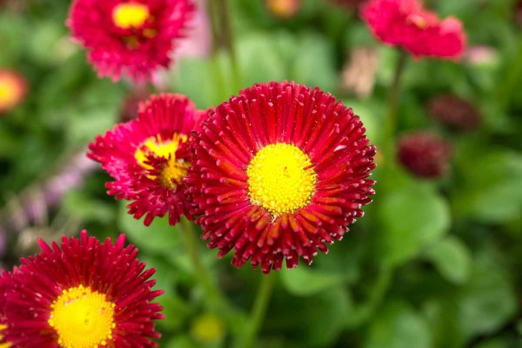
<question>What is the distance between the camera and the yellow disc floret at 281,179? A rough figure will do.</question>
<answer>Its depth is about 17 cm.</answer>
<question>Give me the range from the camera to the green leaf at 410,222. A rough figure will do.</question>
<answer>Roughly 26 cm from the viewpoint.</answer>
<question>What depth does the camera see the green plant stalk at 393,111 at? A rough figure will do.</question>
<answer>That's 25 cm.</answer>
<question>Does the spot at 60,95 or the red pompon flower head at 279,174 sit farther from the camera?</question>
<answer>The farther one is the spot at 60,95.</answer>
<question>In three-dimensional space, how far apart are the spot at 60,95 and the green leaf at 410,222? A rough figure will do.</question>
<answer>Just about 17 cm.</answer>
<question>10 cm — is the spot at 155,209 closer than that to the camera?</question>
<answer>No.</answer>
